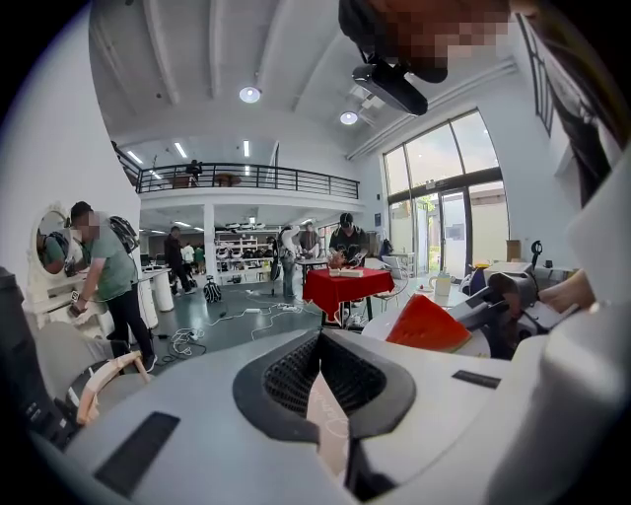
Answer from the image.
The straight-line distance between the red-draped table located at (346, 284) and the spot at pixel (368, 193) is 4.81 m.
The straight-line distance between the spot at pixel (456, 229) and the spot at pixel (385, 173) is 2.96 m.
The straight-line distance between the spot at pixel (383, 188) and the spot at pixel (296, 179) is 2.87 m.
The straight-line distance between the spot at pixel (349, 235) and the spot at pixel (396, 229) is 3.34 m.
